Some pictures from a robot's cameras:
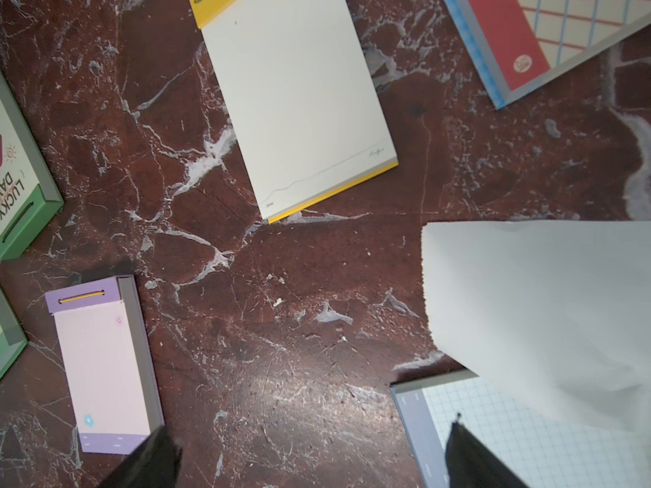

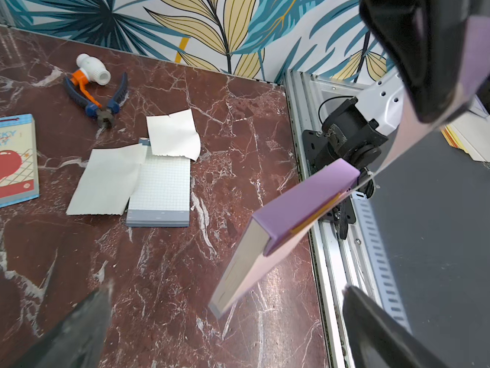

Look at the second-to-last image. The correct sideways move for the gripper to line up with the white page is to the right.
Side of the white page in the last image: left.
